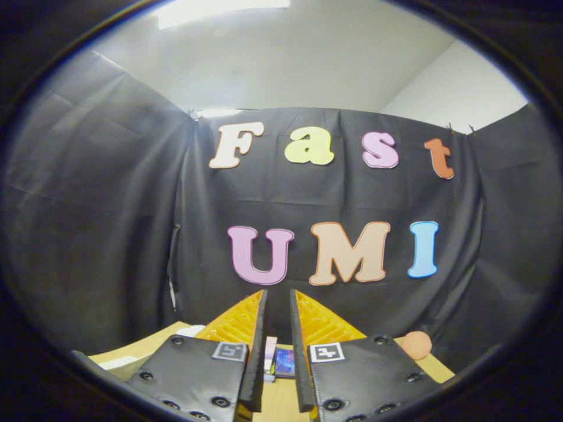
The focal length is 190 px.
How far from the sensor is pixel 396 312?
2.179 feet

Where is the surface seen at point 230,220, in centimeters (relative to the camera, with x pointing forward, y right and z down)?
(87.8, -24.1, 5.1)

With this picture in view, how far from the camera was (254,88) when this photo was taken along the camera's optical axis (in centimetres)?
160.6

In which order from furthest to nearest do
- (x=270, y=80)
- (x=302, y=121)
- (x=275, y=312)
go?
1. (x=270, y=80)
2. (x=302, y=121)
3. (x=275, y=312)

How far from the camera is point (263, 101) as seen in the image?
1.83 meters

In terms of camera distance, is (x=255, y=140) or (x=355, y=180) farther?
(x=255, y=140)

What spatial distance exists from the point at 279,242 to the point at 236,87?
1.86m

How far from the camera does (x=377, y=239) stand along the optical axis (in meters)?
0.74

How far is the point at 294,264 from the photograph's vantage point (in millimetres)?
793

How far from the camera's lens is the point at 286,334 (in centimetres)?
74.3

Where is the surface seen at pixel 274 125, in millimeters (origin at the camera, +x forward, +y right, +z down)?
(916, -39, -512)

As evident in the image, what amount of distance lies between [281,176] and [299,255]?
41.1 cm

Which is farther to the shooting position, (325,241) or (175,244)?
(175,244)

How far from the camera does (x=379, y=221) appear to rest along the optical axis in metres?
0.75

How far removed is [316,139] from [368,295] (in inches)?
34.03

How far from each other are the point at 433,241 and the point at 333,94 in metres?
1.88

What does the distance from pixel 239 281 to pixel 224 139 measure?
84.2cm

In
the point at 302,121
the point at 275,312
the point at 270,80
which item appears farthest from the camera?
the point at 270,80

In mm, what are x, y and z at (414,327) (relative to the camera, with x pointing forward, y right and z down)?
(619, 675, 679)

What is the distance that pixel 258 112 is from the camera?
0.96 m

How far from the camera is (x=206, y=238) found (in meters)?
0.89

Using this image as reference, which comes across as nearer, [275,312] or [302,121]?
[275,312]

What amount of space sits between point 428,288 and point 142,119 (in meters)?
1.64
